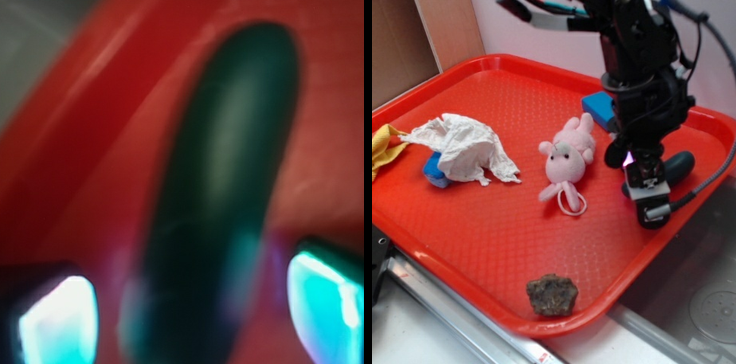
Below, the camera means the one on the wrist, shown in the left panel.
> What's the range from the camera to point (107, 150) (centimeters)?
Around 8.2 cm.
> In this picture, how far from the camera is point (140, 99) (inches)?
Maybe 3.3 in.
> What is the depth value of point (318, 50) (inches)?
Around 3.6 in.
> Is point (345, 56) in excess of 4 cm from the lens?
yes
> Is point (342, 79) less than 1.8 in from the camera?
no
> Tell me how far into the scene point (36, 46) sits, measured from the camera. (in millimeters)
Around 102 mm.
